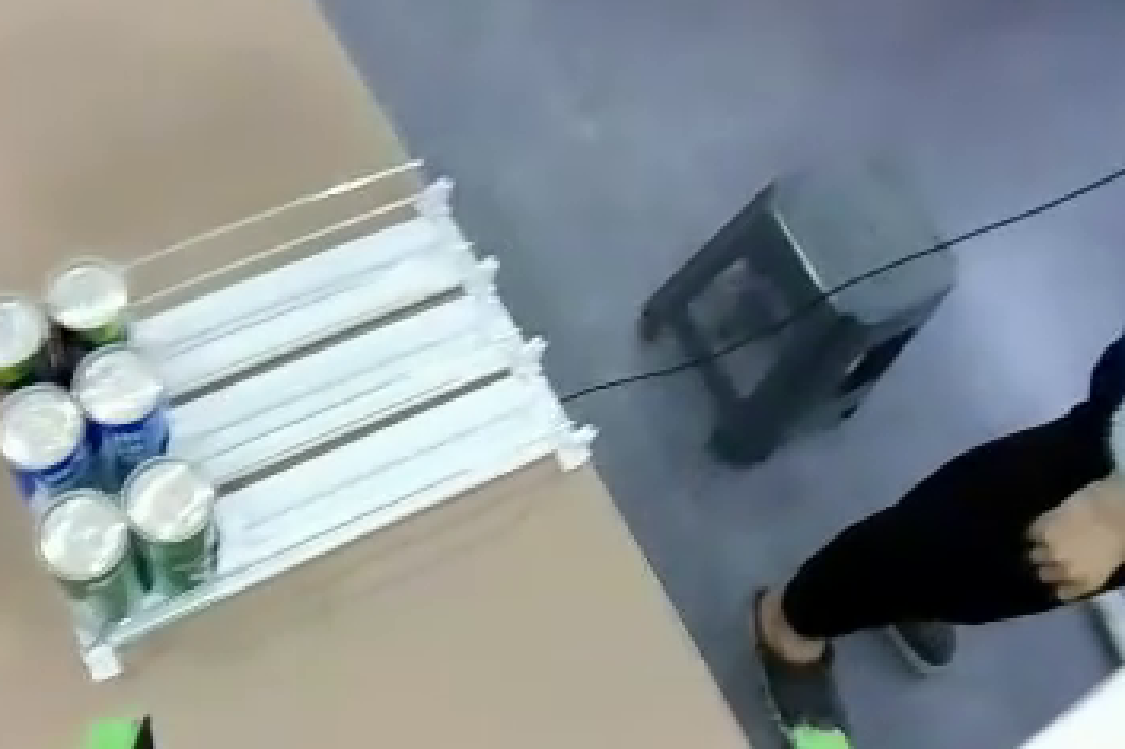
How far does the green can located at (170, 498) sit from the grey stool located at (820, 227)? Answer in a sentence.
From the grey stool located at (820, 227) to the green can located at (170, 498) it is 47.7 inches.
Not the length, the width: how wide is the green can located at (170, 498)? Answer in a sentence.
A gripper closing on the green can located at (170, 498) needs an opening of about 1.8 inches.
From the camera, how far is the grey stool? Answer in a sentence.
The image puts the grey stool at a depth of 61.7 inches.
